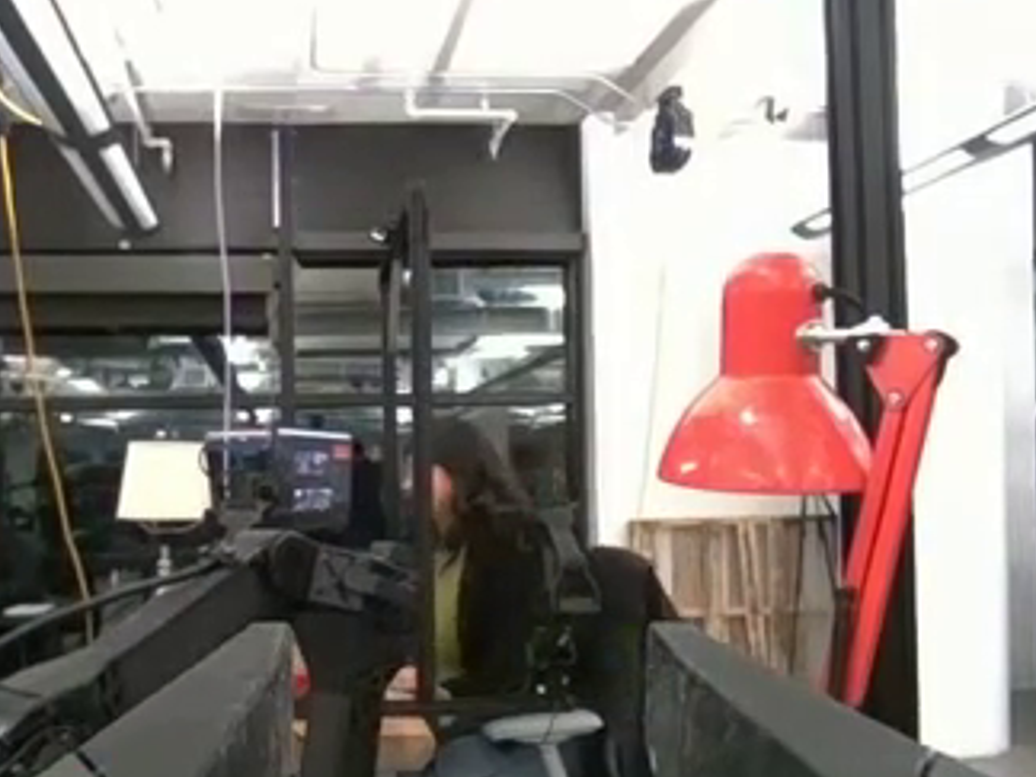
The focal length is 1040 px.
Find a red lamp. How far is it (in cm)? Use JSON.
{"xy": [769, 439], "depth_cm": 57.5}
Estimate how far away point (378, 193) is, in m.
5.208
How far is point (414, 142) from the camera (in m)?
5.242
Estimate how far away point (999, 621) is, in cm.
433.3
